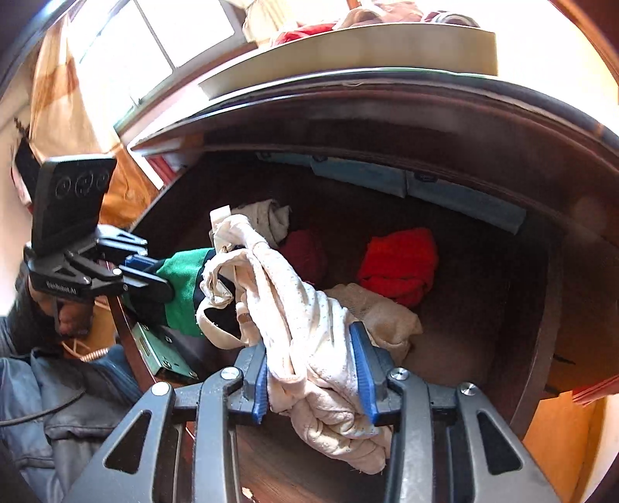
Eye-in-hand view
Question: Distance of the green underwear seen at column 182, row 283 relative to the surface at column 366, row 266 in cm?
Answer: Roughly 13.8 cm.

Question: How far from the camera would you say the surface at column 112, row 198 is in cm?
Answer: Approximately 134.2 cm.

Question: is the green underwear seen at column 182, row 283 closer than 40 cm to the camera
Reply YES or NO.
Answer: YES

